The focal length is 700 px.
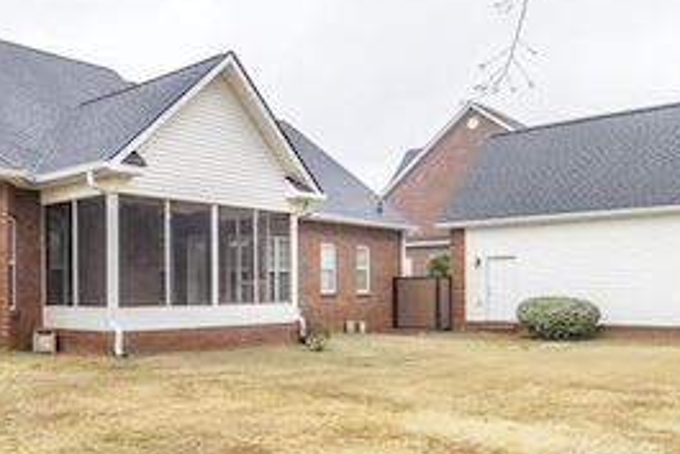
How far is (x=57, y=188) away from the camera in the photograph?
13.2m

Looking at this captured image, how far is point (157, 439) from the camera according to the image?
19.4 feet

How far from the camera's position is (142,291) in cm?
1362

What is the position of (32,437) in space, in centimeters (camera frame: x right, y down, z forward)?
(-275, 190, 575)

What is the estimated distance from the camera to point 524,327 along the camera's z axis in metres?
20.3

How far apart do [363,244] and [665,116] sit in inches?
347

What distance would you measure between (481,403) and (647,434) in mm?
1866

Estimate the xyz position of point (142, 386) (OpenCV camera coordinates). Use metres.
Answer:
(-2.66, 2.15, 8.98)

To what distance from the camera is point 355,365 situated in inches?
485

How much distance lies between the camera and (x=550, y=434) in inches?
275

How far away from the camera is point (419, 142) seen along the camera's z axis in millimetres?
35934

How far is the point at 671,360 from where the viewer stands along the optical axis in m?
14.5

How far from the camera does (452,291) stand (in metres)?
22.7

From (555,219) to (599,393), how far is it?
11.6m

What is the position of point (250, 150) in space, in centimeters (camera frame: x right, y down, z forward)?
(-204, -162, 1533)
